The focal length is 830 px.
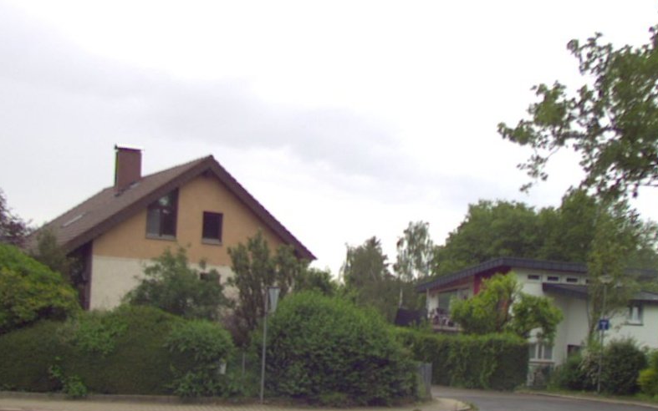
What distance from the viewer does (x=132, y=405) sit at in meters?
20.1

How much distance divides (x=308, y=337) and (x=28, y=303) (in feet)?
25.4

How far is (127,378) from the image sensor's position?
66.7ft

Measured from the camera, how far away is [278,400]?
69.5 feet

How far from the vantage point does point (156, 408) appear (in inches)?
784

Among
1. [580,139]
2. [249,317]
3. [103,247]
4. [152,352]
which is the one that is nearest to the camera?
[580,139]

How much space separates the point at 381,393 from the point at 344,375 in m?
1.31

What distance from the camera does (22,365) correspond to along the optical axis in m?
21.2

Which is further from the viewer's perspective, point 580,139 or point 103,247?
point 103,247

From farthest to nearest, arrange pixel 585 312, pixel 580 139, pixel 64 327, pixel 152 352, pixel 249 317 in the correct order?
pixel 585 312, pixel 249 317, pixel 64 327, pixel 152 352, pixel 580 139

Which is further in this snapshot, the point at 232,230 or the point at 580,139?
the point at 232,230

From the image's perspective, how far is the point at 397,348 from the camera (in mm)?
22972

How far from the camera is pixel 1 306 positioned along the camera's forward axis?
22.4 m

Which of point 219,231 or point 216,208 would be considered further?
point 219,231

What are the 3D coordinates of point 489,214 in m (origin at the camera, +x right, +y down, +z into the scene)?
(13.43, 0.84, 71.04)

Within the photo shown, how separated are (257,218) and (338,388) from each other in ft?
52.5

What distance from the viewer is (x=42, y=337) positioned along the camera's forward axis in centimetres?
2157

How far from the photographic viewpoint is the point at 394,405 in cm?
2293

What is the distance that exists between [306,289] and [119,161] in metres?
18.9

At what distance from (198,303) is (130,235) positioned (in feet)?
36.6

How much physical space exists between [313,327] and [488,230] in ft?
163

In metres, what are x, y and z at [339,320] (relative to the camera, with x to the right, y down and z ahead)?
(0.30, 2.99, 22.20)

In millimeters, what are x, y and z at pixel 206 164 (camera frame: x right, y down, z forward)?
(-5137, -1605, 35242)
